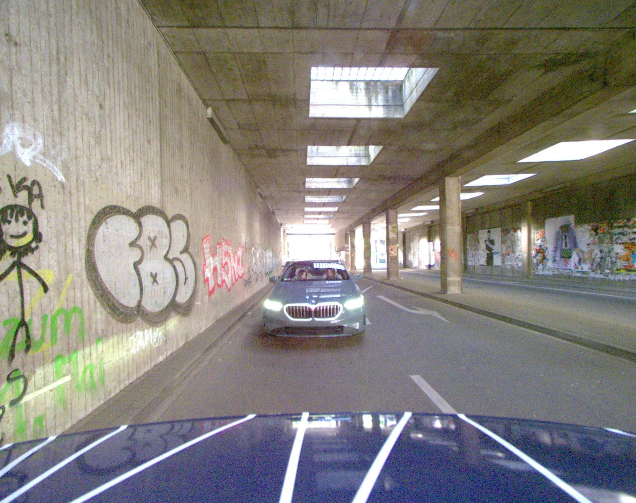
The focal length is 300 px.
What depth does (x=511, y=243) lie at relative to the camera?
20058 mm

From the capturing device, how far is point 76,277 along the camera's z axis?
2740 mm

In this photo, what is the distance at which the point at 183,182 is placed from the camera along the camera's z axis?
17.6 feet

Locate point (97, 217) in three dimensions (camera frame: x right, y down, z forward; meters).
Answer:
(-2.30, -0.35, 3.06)

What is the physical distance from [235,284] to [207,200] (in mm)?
3391

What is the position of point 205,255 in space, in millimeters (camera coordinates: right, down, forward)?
(-2505, 83, 6565)

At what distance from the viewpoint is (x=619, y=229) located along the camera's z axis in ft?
43.8

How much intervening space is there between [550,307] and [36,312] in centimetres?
1155

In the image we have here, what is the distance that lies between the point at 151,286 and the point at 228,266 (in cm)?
440

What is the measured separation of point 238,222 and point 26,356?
810 centimetres

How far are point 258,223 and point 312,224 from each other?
16.5 m

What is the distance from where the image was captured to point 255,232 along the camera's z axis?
13725 mm

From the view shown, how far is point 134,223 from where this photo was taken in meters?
3.78

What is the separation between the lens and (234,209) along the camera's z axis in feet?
31.1

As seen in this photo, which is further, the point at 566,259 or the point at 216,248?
the point at 566,259

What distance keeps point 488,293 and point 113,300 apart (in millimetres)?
13145

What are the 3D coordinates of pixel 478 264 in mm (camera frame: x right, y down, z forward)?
(12193, 996, 23694)

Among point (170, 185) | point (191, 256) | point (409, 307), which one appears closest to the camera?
point (170, 185)

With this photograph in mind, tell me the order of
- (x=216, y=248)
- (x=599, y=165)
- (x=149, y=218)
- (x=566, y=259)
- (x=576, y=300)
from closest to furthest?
(x=149, y=218)
(x=216, y=248)
(x=576, y=300)
(x=599, y=165)
(x=566, y=259)

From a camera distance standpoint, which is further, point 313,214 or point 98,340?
point 313,214

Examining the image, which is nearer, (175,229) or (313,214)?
(175,229)

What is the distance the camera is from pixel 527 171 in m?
12.6

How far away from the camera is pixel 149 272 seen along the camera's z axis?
4.10m
